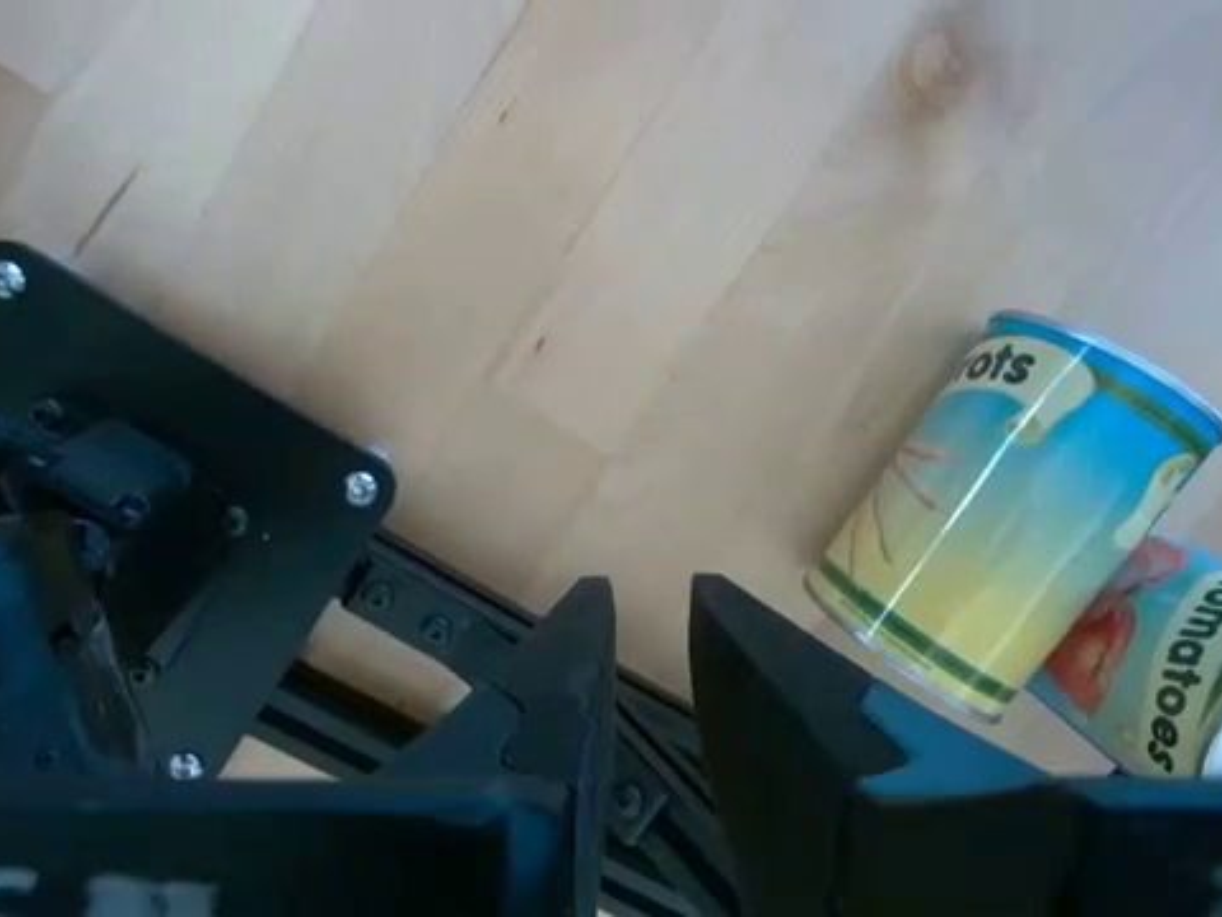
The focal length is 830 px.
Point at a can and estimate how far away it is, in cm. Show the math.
Pixel: (1047, 459)
Edges: (893, 664), (1127, 352)
Apparent span = sqrt((1127 - 893)^2 + (664 - 352)^2) = 390 px
Actual span ≈ 9.8 cm
Depth = focal length * actual span / apparent span = 830 * 9.8 / 390 = 20.9 cm
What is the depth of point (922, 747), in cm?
6.2
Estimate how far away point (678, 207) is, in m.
0.245
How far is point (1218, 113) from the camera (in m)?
0.250
